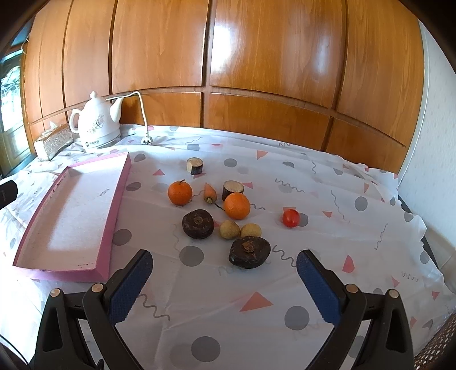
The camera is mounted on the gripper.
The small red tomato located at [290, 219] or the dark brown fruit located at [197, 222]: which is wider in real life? dark brown fruit
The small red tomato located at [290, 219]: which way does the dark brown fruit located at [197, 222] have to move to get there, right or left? right
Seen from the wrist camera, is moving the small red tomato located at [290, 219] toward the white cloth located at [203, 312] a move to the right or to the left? left
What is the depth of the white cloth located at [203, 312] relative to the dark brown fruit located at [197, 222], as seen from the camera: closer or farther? closer
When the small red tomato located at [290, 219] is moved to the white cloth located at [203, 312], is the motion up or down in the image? down
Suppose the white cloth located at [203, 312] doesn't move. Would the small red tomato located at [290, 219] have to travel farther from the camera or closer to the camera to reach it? closer
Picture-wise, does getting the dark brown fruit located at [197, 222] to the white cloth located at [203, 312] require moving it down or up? down
